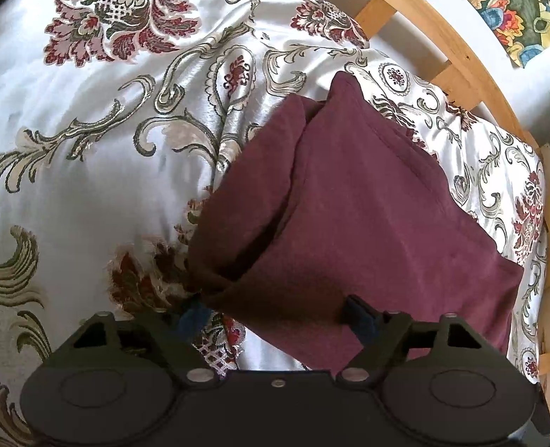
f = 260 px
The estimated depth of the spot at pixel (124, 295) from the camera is 12.1 cm.
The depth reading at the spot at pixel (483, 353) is 5.4 cm.
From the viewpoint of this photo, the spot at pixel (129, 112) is 15.3 cm away.
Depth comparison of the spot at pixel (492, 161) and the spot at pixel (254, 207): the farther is the spot at pixel (492, 161).
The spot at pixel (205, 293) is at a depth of 12.7 cm.
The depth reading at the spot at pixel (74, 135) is 12.8 cm.
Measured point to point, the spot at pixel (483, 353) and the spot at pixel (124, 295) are 15.8 cm apart.
